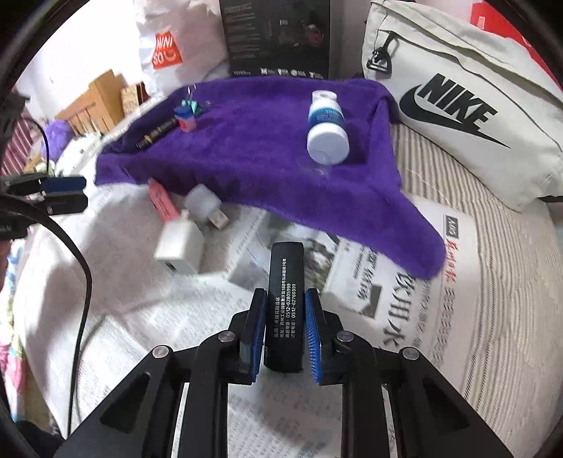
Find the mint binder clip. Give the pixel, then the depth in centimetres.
no mint binder clip in this image
How far is the point at <280, 273> from where the picture was taken in centimetres? Leave out the unit.
12.4
How far are the point at <196, 304> and the point at <273, 268> from each other in centimetres? Leave out the unit.
5.7
I'd like the distance from the camera to the black bar-shaped case. Give it in centimetres. Leave out the unit.
12.2
